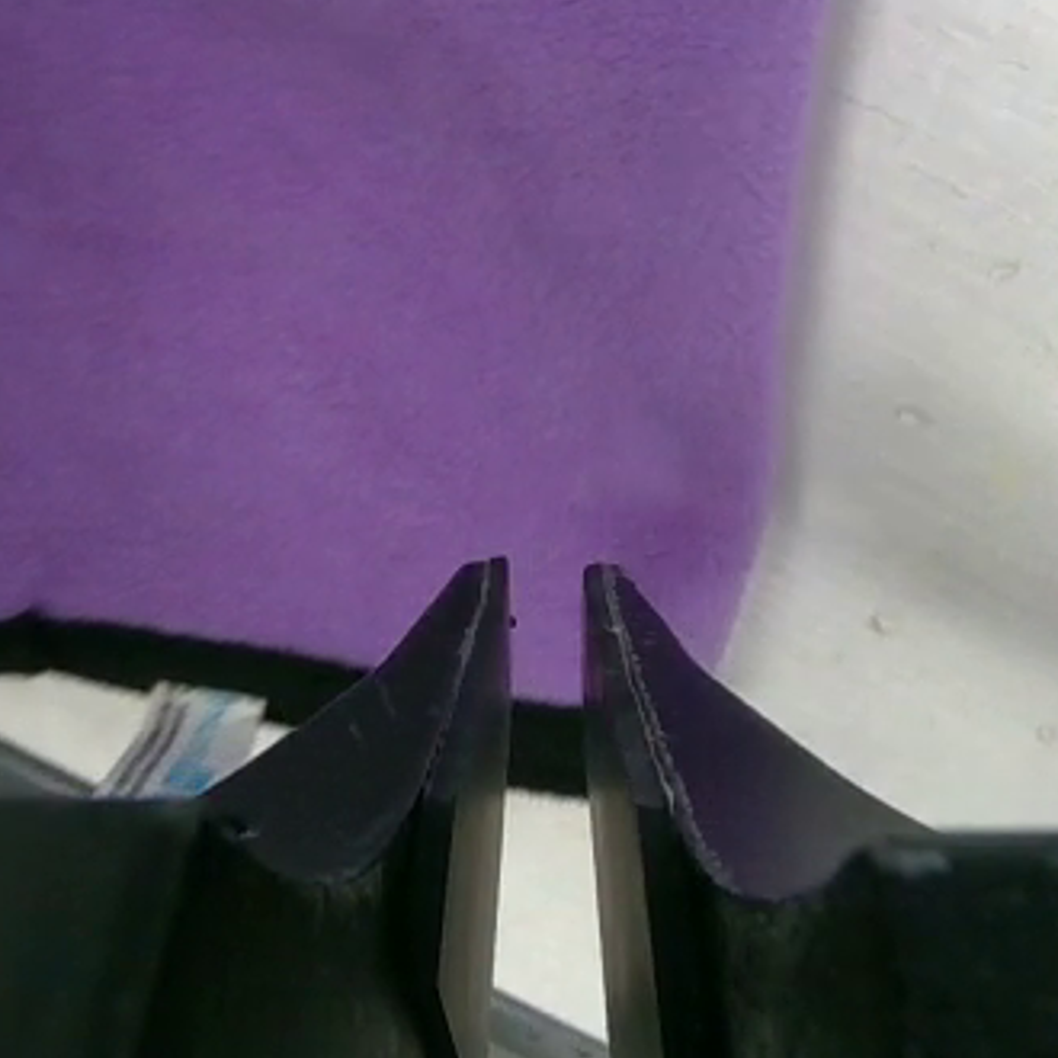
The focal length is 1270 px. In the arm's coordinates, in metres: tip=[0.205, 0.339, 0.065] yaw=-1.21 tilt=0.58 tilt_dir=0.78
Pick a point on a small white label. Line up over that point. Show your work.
Small white label: at (197, 735)
Going straight down, the gripper lands at: (624, 459)
Gap right in the picture ≈ -0.077 m
Gap up in the picture ≈ -0.060 m
Picture right, in the arm's axes = (cos(yaw), sin(yaw)) = (cos(-1.21), sin(-1.21)) = (0.353, -0.936)
Picture up, in the arm's axes = (-sin(yaw), cos(yaw)) = (0.936, 0.353)
Move = gap right × picture right + gap up × picture up = -0.077 × (0.353, -0.936) + (-0.060) × (0.936, 0.353) = (-0.083, 0.051) m
Goal = tip + move = (0.205, 0.339) + (-0.083, 0.051) = (0.122, 0.390) m
Distance to move = √((-0.083)² + 0.051²) = 0.097 m
Already lined up (within 0.02 m)? 0.097 ≥ 0.02, so no
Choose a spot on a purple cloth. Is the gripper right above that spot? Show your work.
Purple cloth: at (370, 52)
Going straight down, the gripper lands at: (624, 459)
Gap right in the picture ≈ -0.034 m
Gap up in the picture ≈ 0.059 m
Picture right, in the arm's axes = (cos(yaw), sin(yaw)) = (cos(-1.21), sin(-1.21)) = (0.353, -0.936)
Picture up, in the arm's axes = (-sin(yaw), cos(yaw)) = (0.936, 0.353)
Move = gap right × picture right + gap up × picture up = -0.034 × (0.353, -0.936) + 0.059 × (0.936, 0.353) = (0.043, 0.053) m
Goal = tip + move = (0.205, 0.339) + (0.043, 0.053) = (0.248, 0.392) m
Distance to move = √(0.043² + 0.053²) = 0.068 m
Lined up (within 0.02 m)? 0.068 ≥ 0.02, so no
